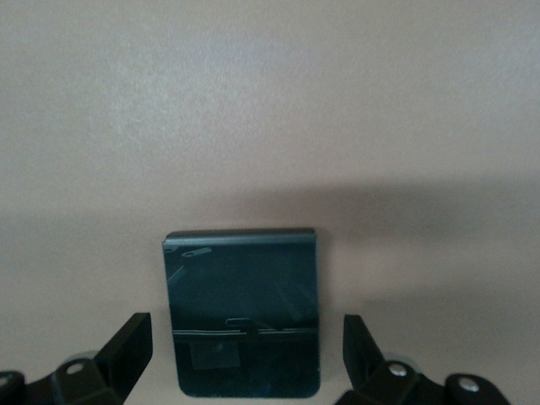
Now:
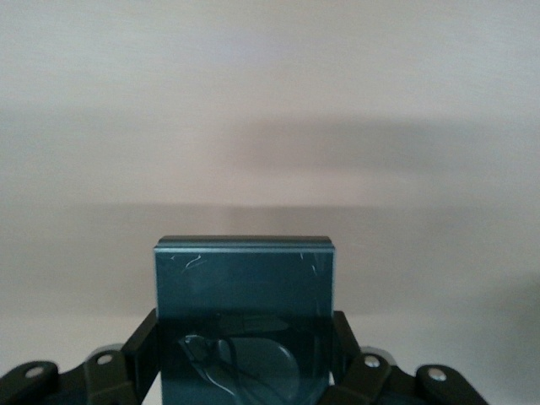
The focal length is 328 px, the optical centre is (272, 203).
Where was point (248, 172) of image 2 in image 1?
out of view
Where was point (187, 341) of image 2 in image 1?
moved
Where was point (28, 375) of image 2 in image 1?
on the gripper
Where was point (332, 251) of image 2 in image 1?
moved
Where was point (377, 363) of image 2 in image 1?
on the gripper
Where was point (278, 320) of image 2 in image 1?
moved
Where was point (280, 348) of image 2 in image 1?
moved
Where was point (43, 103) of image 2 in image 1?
out of view
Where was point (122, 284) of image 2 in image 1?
out of view
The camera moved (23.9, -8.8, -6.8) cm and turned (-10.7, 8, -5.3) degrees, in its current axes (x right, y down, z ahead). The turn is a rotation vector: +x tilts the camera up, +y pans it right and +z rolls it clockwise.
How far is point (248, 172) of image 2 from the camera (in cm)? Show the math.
Match in image 1: out of view, so can't triangulate
Depth ≈ 21.1 cm
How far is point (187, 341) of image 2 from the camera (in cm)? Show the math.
Match in image 1: it moved, so can't triangulate
Depth ≈ 14.0 cm
